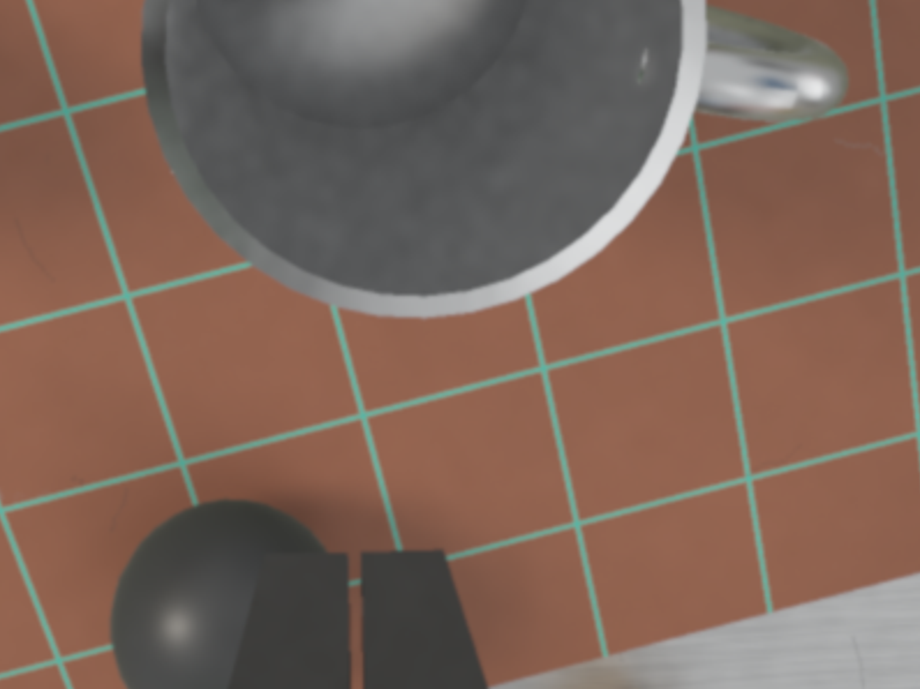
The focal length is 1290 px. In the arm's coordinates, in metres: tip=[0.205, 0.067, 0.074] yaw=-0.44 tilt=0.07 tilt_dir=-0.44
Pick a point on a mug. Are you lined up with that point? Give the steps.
Mug: at (438, 35)
Where the gripper would land: (286, 125)
Offset right in the image ≈ 0.029 m
Offset up in the image ≈ 0.017 m
Image right, in the arm's axes = (cos(yaw), sin(yaw)) = (cos(-0.44), sin(-0.44)) = (0.905, -0.426)
Image up, in the arm's axes = (-sin(yaw), cos(yaw)) = (0.426, 0.905)
Move = offset right × image right + offset up × image up = 0.029 × (0.905, -0.426) + 0.017 × (0.426, 0.905) = (0.033, 0.003) m
New position = tip + move = (0.205, 0.067) + (0.033, 0.003) = (0.238, 0.070) m
Length of the move = √(0.033² + 0.003²) = 0.033 m
Lined up (within 0.02 m)? 0.033 ≥ 0.02, so no
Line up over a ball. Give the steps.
Ball: at (195, 606)
Where the gripper would land: (286, 125)
Offset right in the image ≈ -0.022 m
Offset up in the image ≈ -0.082 m
Image right, in the arm's axes = (cos(yaw), sin(yaw)) = (cos(-0.44), sin(-0.44)) = (0.905, -0.426)
Image up, in the arm's axes = (-sin(yaw), cos(yaw)) = (0.426, 0.905)
Move = offset right × image right + offset up × image up = -0.022 × (0.905, -0.426) + (-0.082) × (0.426, 0.905) = (-0.055, -0.065) m
New position = tip + move = (0.205, 0.067) + (-0.055, -0.065) = (0.150, 0.002) m
Length of the move = √((-0.055)² + (-0.065)²) = 0.085 m
Lined up already (within 0.02 m)? 0.085 ≥ 0.02, so no
